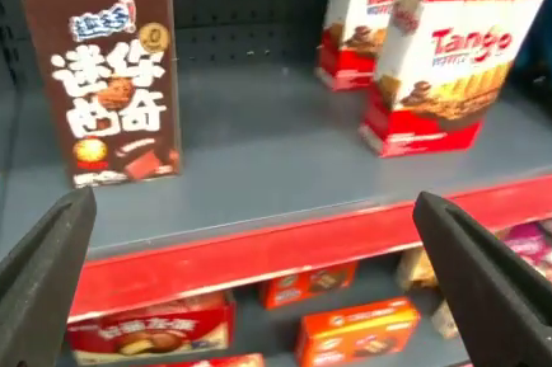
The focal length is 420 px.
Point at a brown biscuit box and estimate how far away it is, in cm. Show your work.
Location: (101, 26)
Edges: (45, 86), (176, 79)
Apparent size = √((176 - 45)² + (86 - 79)²) = 131 px
Real size ≈ 8.9 cm
Depth = focal length · real size / apparent size = 420 · 8.9 / 131 = 28.5 cm
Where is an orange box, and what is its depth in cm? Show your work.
Location: (350, 334)
Edges: (298, 344), (417, 322)
Apparent size = √((417 - 298)² + (344 - 322)²) = 121 px
Real size ≈ 18.6 cm
Depth = focal length · real size / apparent size = 420 · 18.6 / 121 = 64.6 cm
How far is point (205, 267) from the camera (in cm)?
30.6
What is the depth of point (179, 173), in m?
0.357
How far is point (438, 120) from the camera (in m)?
0.368
